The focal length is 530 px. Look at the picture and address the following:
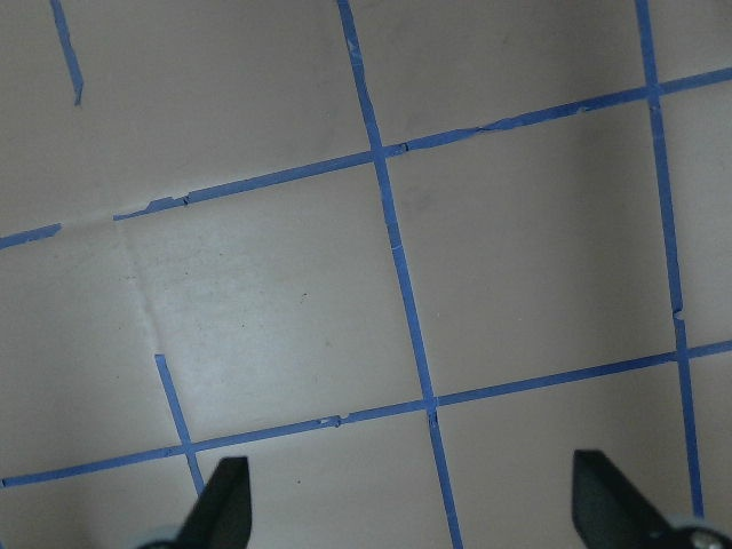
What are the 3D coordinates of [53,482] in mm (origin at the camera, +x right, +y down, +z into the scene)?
(-329, 217, 552)

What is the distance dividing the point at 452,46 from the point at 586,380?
1.075 ft

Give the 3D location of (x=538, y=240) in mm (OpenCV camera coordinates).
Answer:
(153, -30, 479)

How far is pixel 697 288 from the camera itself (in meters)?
0.482

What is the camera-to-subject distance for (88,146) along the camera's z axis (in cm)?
48.0

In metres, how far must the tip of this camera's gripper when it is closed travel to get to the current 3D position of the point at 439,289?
0.339

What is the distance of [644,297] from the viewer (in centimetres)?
48.6

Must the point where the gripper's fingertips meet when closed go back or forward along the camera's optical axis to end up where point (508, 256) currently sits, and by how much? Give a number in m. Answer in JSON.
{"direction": "forward", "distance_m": 0.323}

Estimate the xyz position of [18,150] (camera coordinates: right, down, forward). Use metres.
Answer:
(-0.319, -0.113, 0.483)

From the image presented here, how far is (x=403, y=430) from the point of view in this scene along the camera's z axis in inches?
20.57

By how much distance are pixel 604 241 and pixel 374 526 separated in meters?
0.361

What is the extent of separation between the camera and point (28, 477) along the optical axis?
0.552 metres

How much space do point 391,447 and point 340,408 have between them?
6.5 centimetres

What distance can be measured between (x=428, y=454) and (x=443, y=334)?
12.5 centimetres

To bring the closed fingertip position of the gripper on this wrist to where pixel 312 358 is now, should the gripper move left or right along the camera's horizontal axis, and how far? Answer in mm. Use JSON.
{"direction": "left", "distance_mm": 65}

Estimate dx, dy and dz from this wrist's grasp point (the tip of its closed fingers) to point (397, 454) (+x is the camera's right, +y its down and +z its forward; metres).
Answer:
(0.017, 0.121, 0.368)

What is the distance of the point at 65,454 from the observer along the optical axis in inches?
21.45

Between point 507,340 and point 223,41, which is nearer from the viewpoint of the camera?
point 223,41

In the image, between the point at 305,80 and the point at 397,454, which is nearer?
the point at 305,80

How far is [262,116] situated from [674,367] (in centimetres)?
44.3

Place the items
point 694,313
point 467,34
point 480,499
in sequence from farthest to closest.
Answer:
1. point 480,499
2. point 694,313
3. point 467,34

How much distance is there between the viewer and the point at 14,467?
1.806 ft

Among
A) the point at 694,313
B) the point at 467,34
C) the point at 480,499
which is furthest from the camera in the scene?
the point at 480,499

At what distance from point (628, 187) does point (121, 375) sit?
506 mm

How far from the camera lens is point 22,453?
54.7cm

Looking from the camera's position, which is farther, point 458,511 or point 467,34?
point 458,511

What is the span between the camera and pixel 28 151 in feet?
1.585
